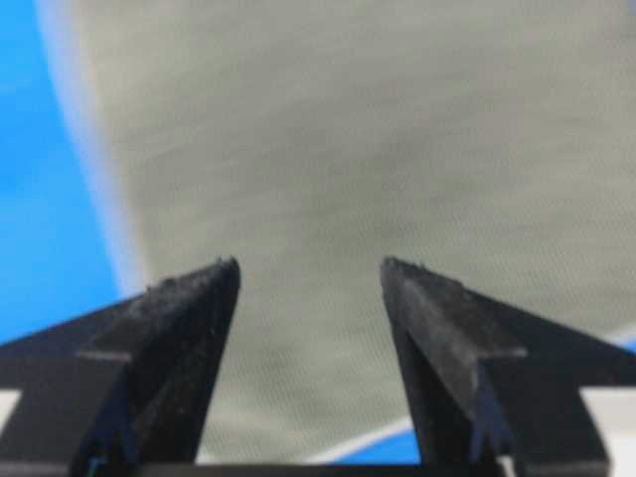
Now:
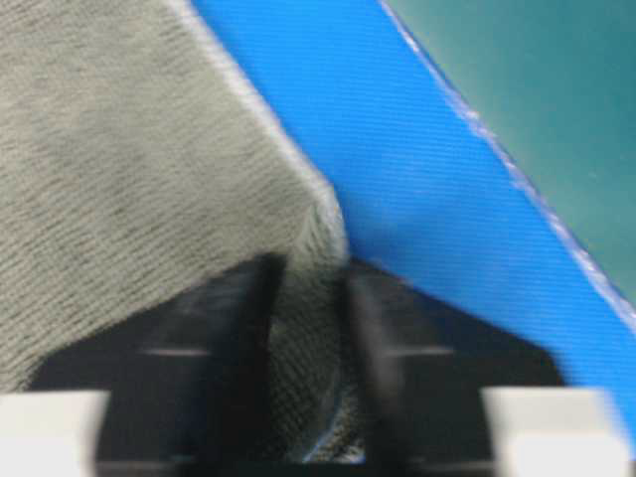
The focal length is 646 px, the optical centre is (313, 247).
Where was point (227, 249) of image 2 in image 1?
out of view
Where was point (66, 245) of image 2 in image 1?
out of view
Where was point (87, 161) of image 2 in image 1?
out of view
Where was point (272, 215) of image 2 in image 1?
out of view
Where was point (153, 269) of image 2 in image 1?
out of view
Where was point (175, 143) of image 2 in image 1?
out of view
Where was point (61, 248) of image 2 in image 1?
out of view
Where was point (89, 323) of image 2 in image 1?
out of view
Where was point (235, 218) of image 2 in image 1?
out of view
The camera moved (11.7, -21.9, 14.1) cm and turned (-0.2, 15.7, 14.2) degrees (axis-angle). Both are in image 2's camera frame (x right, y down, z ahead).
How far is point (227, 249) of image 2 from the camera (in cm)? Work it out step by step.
In image 1: out of view, so can't triangulate
Depth ≈ 16.4 cm
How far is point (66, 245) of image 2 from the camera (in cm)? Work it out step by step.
In image 1: out of view, so can't triangulate
Depth ≈ 16.2 cm
